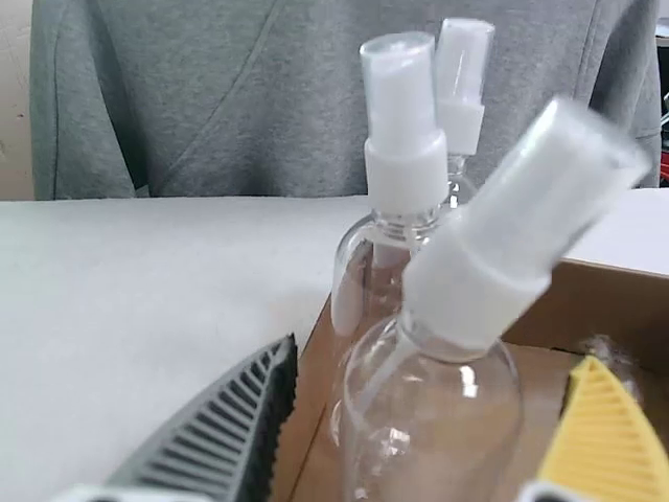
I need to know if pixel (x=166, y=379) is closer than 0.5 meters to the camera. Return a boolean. true
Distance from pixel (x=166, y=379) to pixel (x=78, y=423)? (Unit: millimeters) About 43 millimeters, straight-line.
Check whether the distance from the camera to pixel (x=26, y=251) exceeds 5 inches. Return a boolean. true
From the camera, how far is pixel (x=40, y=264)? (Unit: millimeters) Estimated at 306 millimeters.
